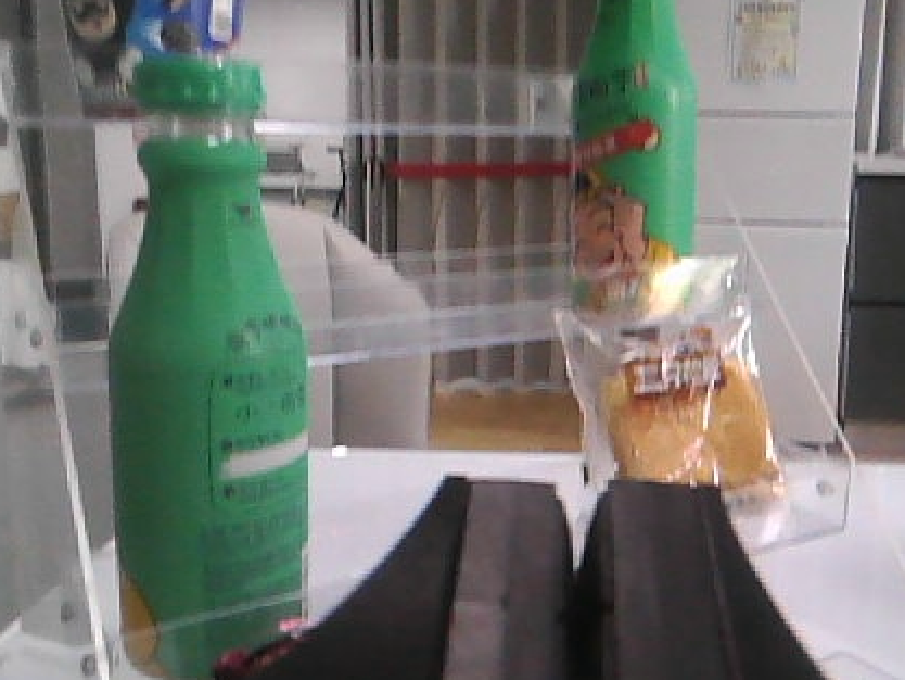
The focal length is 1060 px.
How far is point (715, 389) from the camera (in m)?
0.51
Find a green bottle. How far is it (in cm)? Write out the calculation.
Pixel: (205, 353)
Edges: (208, 61), (208, 678)
Span in the image = 678 - 61 = 617 px
Physical span ≈ 20.2 cm
Distance from the camera = focal length · physical span / span in the image = 1060 · 20.2 / 617 = 34.7 cm
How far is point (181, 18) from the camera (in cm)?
46.3
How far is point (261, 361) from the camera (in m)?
0.36
